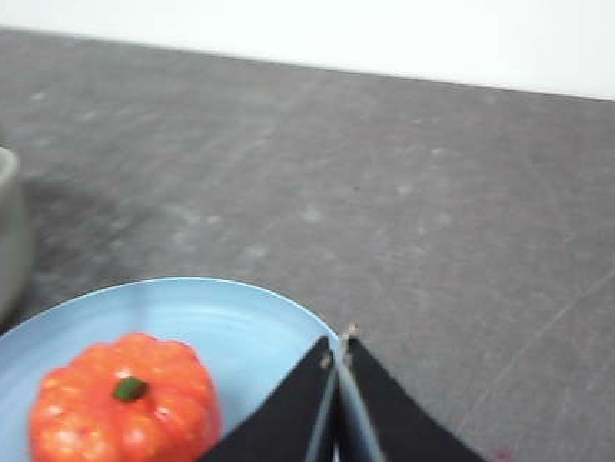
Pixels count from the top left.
Q1. Which is at a greater distance from the camera, the point at (386, 172) or the plate at pixel (240, 331)?
A1. point at (386, 172)

Q2. Which is at a greater distance from the camera, the point at (369, 9) or the point at (464, 129)?
A2. point at (369, 9)

Q3. Which is at a greater distance from the camera, the point at (444, 445) or the point at (35, 90)?
A3. point at (35, 90)

